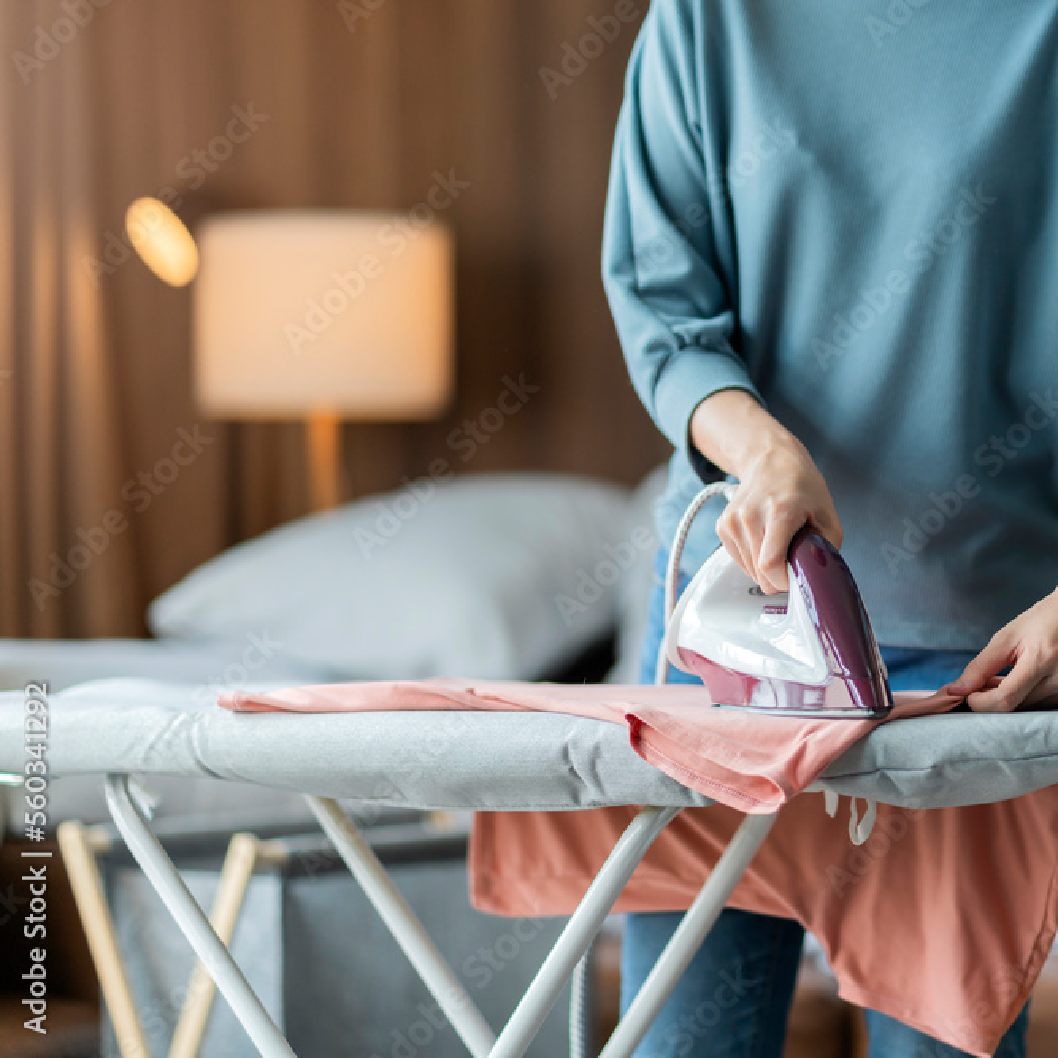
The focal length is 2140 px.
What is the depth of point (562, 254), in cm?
304.9
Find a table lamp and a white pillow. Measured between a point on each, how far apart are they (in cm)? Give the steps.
Table lamp: at (324, 324), depth: about 266.0 cm
White pillow: at (425, 579), depth: about 250.5 cm
Gap across the image: about 34.9 cm
Depth gap = 266.0 - 250.5 = 15.5 cm
Straight-line distance = sqrt(gap across the image^2 + depth gap^2) = sqrt(34.9^2 + 15.5^2) = 38.2 cm
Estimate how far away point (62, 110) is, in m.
2.630
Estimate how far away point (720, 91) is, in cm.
147.3
